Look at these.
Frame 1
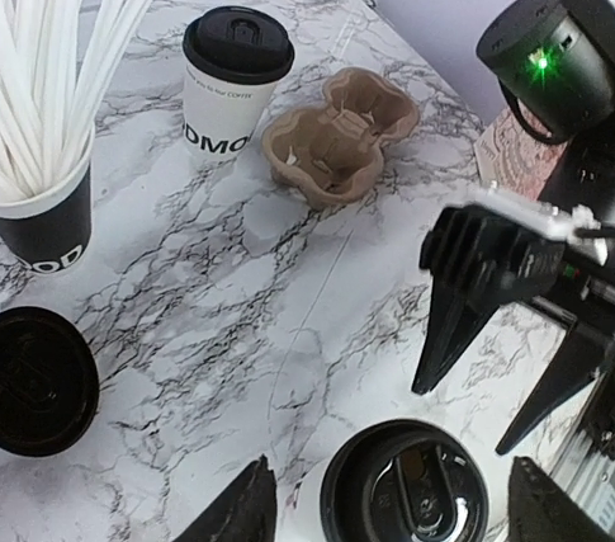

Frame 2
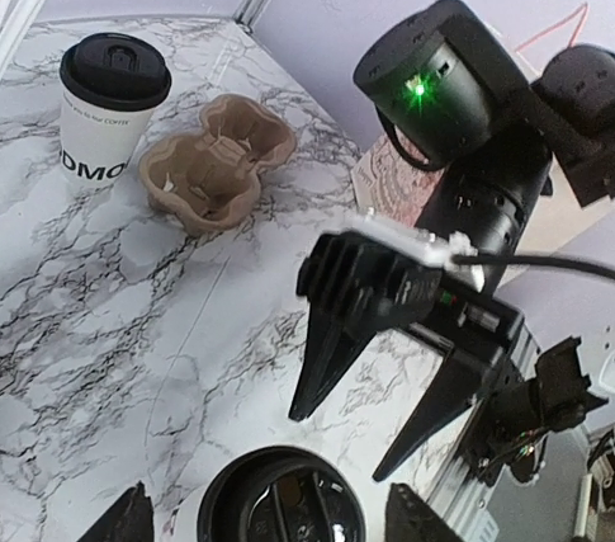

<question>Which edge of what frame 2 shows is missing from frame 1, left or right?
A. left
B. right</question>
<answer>B</answer>
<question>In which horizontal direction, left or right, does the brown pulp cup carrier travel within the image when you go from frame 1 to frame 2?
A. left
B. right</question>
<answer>A</answer>
